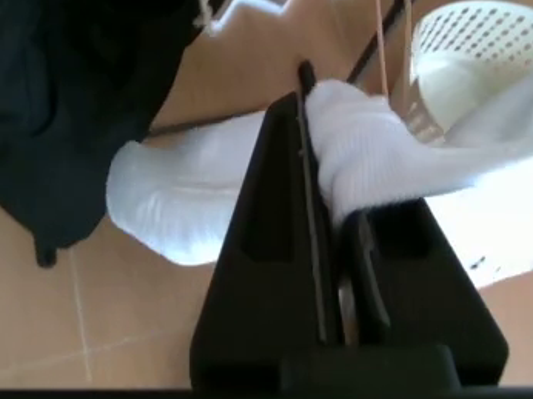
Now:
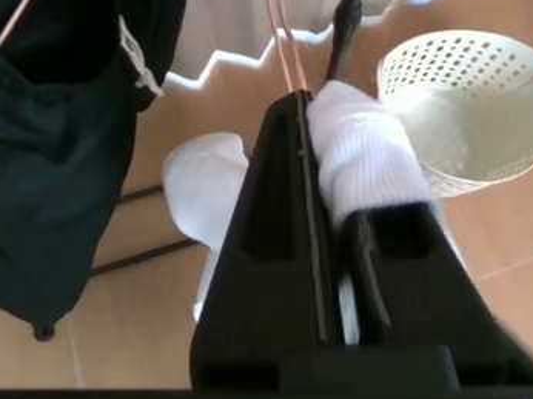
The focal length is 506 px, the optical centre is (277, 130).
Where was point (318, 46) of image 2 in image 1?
[343, 1]
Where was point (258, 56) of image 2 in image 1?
[281, 2]
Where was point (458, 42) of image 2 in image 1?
[492, 13]
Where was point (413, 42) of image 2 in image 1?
[449, 8]
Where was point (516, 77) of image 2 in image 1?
out of view
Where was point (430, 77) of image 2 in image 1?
[455, 46]
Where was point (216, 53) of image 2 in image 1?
out of view
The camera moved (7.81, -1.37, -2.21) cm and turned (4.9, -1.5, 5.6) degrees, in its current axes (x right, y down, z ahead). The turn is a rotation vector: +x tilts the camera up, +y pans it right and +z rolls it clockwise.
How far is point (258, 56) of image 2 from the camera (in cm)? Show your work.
Same point in image 1: (281, 2)
Lens distortion: small
With the camera's turn undone = (281, 2) rotated by (-4.9, 1.5, -5.6) degrees = (284, 47)
Shift in x = 284 - 258 = 26 px
Pixels from centre = 284 - 277 = 7 px
Depth = (focal length * move right - pixels from centre * move ahead) / shift = (506 * 7.81 - 7 * (-2.21)) / 26 = (3951.86 - (-15.47)) / 26 = 3967.33 / 26 = 152.6 cm
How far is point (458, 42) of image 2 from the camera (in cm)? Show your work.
Same point in image 1: (492, 13)
Lens distortion: small
With the camera's turn undone = (492, 13) rotated by (-4.9, 1.5, -5.6) degrees = (493, 36)
Shift in x = 493 - 458 = 35 px
Pixels from centre = 493 - 277 = 216 px
Depth = (focal length * move right - pixels from centre * move ahead) / shift = (506 * 7.81 - 216 * (-2.21)) / 35 = (3951.86 - (-477.36)) / 35 = 4429.22 / 35 = 126.5 cm
